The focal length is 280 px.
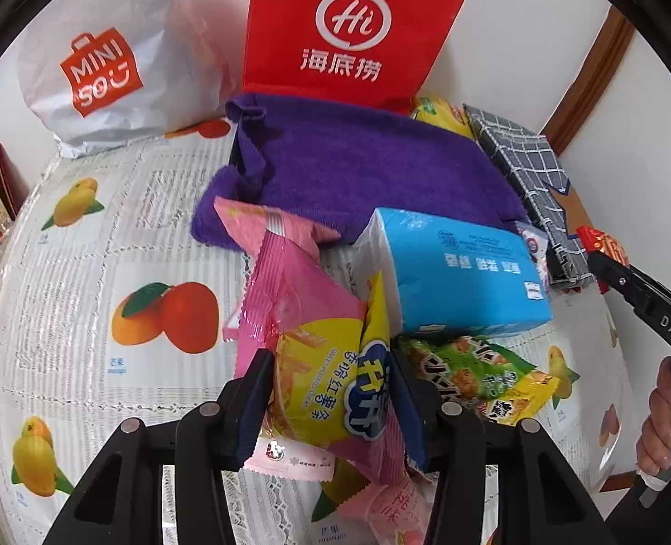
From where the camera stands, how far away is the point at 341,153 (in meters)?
0.29

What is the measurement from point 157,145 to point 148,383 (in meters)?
0.25

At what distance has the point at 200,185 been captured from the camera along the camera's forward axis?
0.23 meters

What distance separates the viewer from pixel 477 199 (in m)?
0.32

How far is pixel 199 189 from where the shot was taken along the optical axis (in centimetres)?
22.7

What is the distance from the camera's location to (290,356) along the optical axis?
10.3 cm

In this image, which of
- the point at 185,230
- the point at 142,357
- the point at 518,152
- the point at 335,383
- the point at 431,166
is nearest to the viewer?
the point at 335,383

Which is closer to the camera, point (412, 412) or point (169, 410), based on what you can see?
point (412, 412)

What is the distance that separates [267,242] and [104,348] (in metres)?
0.14

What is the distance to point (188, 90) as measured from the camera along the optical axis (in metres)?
0.23

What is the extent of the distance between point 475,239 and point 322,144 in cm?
20.1

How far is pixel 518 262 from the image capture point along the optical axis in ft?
0.63

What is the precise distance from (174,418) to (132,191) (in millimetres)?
207

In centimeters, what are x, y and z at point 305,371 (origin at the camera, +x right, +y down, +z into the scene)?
(-1.1, 3.7, 10.0)

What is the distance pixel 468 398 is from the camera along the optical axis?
0.13 m

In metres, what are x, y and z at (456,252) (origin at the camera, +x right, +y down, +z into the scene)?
(0.080, -0.014, 0.173)

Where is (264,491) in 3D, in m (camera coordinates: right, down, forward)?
(-0.041, 0.127, 0.121)

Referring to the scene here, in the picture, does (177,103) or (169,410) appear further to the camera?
(177,103)

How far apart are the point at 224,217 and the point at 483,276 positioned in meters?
0.17

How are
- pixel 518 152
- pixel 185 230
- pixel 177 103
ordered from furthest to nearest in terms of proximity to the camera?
pixel 518 152
pixel 177 103
pixel 185 230

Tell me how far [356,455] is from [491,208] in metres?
0.33

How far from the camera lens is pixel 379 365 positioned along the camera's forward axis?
103 mm

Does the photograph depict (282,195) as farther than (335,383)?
Yes
